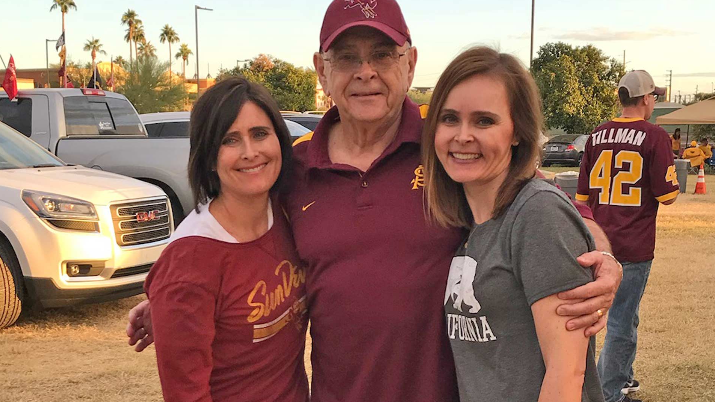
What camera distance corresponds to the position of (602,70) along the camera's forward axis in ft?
128

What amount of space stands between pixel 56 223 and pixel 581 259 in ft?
17.4

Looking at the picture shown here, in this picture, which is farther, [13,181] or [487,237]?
[13,181]

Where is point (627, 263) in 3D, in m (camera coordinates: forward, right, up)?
(4.66, 1.77, -0.41)

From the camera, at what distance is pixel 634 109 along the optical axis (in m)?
5.06

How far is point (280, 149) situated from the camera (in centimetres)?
211

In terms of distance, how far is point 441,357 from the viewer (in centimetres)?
194

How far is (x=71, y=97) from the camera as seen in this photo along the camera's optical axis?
9123mm

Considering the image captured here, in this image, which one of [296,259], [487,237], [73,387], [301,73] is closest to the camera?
[487,237]

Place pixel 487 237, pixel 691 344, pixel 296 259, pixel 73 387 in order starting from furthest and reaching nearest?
1. pixel 691 344
2. pixel 73 387
3. pixel 296 259
4. pixel 487 237

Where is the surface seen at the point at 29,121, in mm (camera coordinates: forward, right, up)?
(8894, -4014, 973)

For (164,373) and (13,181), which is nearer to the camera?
(164,373)

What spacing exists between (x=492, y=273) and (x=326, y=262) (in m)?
0.52

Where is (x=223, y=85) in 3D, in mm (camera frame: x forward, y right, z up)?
(2036, -377, 324)

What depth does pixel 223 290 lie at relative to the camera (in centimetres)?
189

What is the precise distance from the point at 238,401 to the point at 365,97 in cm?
97

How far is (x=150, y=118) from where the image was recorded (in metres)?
12.3

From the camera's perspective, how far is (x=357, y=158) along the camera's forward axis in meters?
2.21

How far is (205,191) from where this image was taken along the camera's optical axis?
2036 millimetres

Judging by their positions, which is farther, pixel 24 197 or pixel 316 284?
pixel 24 197

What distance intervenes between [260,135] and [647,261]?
3453mm

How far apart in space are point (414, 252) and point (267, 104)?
60 cm

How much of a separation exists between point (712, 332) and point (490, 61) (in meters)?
5.30
